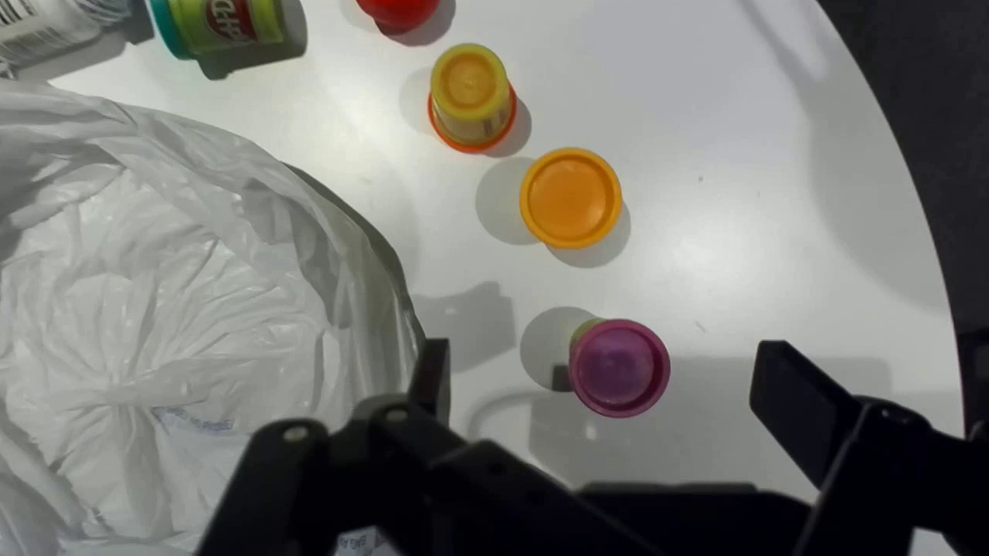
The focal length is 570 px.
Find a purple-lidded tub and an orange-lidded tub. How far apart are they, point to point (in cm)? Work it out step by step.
Purple-lidded tub: pixel (620, 368), depth ≈ 28.2 cm
Orange-lidded tub: pixel (572, 198), depth ≈ 28.2 cm
Difference in the image plane ≈ 8.8 cm
Depth difference = 28.2 - 28.2 = 0.0 cm
Total distance = √(difference in the image plane² + depth difference²) = √(8.8² + 0.0²) = 8.8 cm
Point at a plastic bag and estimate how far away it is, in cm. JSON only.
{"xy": [347, 269], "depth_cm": 28.0}
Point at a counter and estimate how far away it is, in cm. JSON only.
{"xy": [735, 269], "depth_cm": 33.8}
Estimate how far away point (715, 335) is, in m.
0.341
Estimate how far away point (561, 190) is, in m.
0.282
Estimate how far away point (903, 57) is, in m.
1.032
